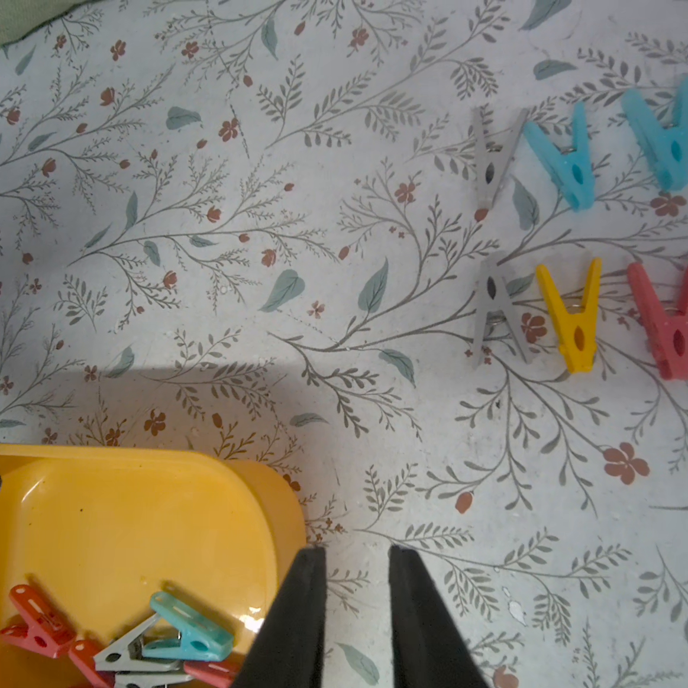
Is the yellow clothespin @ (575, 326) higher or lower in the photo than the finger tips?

Higher

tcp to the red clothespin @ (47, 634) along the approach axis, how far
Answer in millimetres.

85mm

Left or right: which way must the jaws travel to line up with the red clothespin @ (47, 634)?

Left

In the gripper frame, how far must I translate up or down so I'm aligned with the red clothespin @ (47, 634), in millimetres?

Down: 176mm

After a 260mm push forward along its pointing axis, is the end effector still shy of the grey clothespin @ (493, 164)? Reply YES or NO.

NO

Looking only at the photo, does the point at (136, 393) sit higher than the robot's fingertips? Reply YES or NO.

YES

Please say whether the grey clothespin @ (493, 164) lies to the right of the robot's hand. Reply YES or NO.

YES

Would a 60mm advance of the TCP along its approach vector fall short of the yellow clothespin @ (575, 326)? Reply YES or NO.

YES

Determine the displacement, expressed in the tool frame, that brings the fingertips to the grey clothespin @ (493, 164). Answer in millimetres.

Right: 75mm, up: 74mm, forward: 180mm

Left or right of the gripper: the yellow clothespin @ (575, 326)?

Right

